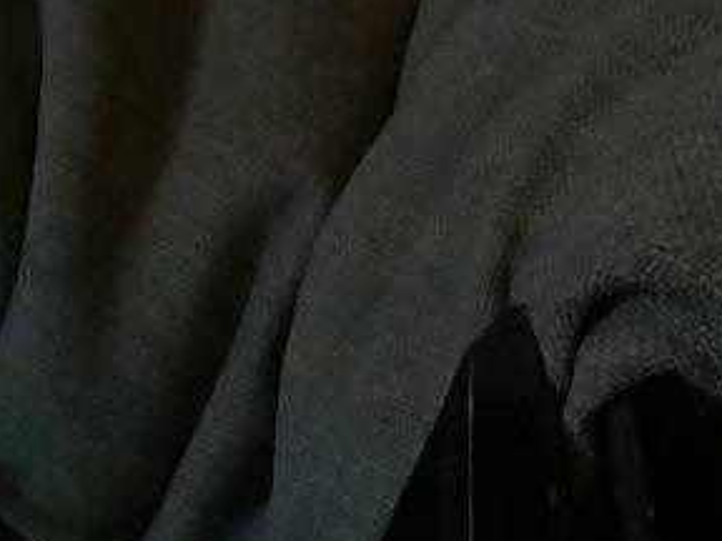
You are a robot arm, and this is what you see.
Input: Depth reading at the spot at pixel (33,36)?
Output: 151 mm
Input: Depth reading at the spot at pixel (191,497)?
Output: 149 mm
Input: Depth reading at the spot at pixel (94,494)?
Output: 152 mm
Input: Depth reading at the spot at pixel (66,294)?
Output: 144 mm
Input: Depth reading at the spot at pixel (645,346)?
Output: 84 mm
Input: Depth reading at the spot at pixel (256,209)?
Output: 146 mm
Input: How far from the spot at pixel (256,209) is the spot at pixel (94,494)?
Output: 47 mm
